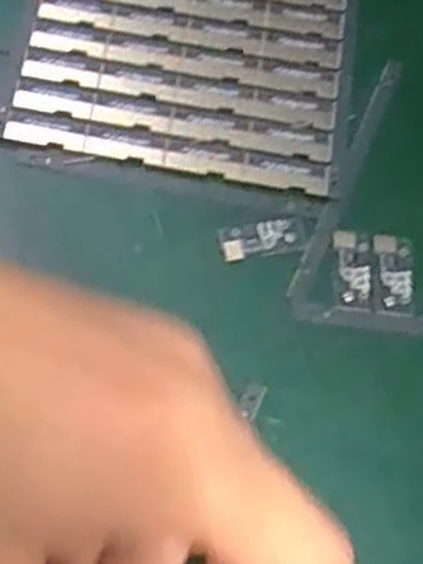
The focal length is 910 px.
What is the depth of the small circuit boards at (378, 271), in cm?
27.3
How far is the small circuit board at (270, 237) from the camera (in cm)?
27.7
